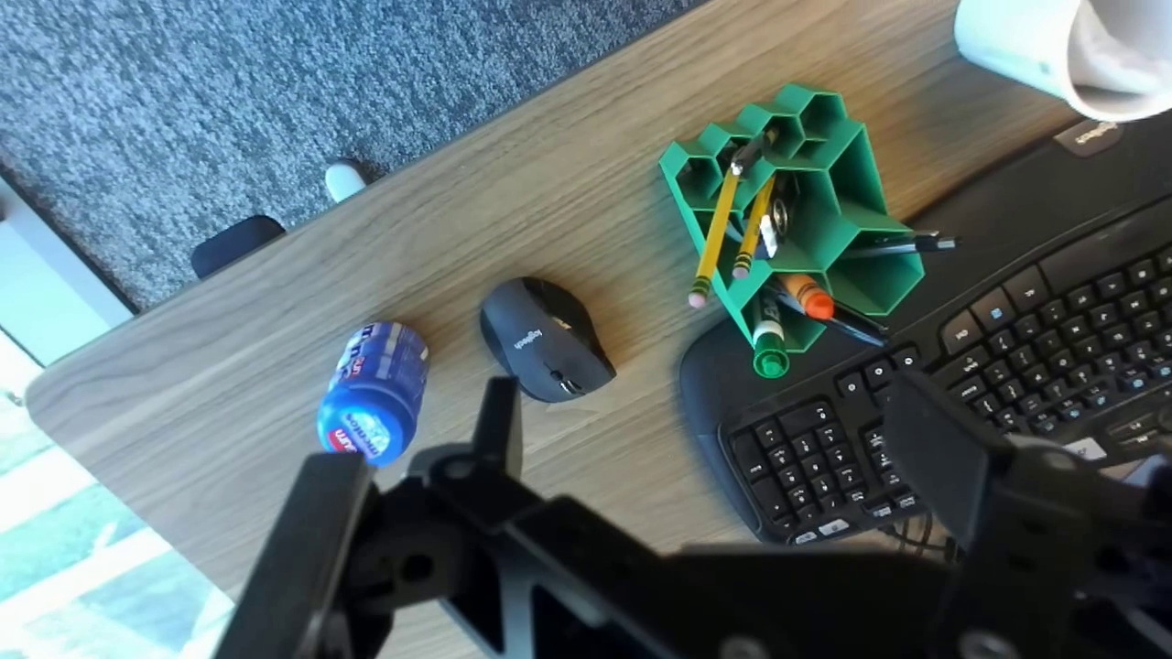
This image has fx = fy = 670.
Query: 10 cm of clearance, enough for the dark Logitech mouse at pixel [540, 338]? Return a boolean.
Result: True
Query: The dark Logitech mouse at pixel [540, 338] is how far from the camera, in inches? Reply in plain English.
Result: Looking through the camera, the dark Logitech mouse at pixel [540, 338] is about 17.3 in away.
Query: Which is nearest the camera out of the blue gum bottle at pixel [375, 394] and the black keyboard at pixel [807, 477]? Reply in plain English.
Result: Of the blue gum bottle at pixel [375, 394] and the black keyboard at pixel [807, 477], the camera is closer to the blue gum bottle.
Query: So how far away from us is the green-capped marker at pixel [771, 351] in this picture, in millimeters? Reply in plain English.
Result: The green-capped marker at pixel [771, 351] appears at a camera distance of 364 mm.
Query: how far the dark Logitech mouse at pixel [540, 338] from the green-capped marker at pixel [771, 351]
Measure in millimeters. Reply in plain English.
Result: Straight-line distance, the dark Logitech mouse at pixel [540, 338] to the green-capped marker at pixel [771, 351]: 150 mm.
